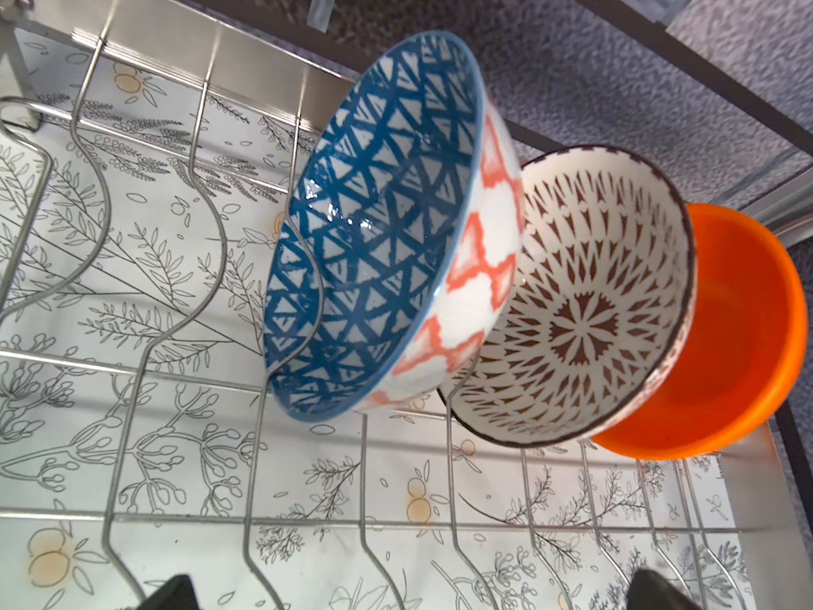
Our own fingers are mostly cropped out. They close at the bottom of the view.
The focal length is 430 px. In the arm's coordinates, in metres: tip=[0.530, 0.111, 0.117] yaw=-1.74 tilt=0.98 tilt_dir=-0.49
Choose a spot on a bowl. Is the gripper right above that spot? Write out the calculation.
Bowl: at (405, 200)
Spot straight below the gripper: (306, 586)
Offset right in the picture ≈ 0.012 m
Offset up in the picture ≈ 0.139 m
Picture right, in the arm's axes = (cos(yaw), sin(yaw)) = (cos(-1.74), sin(-1.74)) = (-0.168, -0.986)
Picture up, in the arm's axes = (-sin(yaw), cos(yaw)) = (0.986, -0.168)
Move = offset right × picture right + offset up × picture up = 0.012 × (-0.168, -0.986) + 0.139 × (0.986, -0.168) = (0.135, -0.035) m
Target = tip + move = (0.530, 0.111) + (0.135, -0.035) = (0.665, 0.076) m
Length of the move = √(0.135² + (-0.035)²) = 0.139 m
Lined up (within 0.02 m)? 0.139 ≥ 0.02, so no
